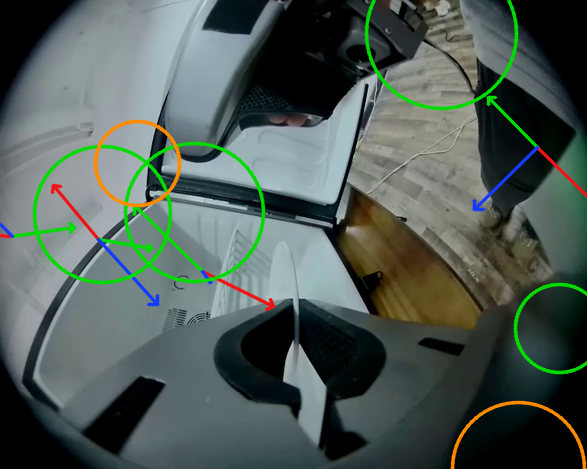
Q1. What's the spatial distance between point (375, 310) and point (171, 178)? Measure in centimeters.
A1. 53.5 cm

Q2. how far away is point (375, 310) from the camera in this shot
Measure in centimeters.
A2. 25.1 cm

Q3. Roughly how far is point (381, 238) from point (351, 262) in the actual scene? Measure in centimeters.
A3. 10.7 cm

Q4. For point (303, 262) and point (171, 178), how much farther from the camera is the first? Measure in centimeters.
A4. 18.9 cm

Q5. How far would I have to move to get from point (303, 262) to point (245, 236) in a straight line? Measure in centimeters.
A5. 19.0 cm

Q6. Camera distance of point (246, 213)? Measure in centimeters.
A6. 32.7 cm

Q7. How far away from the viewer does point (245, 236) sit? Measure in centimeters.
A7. 35.5 cm

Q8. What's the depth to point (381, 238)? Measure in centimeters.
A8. 28.2 cm

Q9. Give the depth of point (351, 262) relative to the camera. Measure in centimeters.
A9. 35.5 cm

